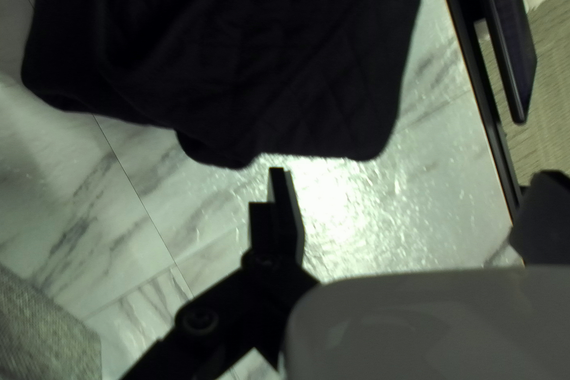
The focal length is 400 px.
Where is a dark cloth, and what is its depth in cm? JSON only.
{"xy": [253, 62], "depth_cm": 20.6}
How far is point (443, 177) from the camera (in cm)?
37.2
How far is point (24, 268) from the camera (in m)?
0.27
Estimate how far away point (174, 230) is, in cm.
29.8
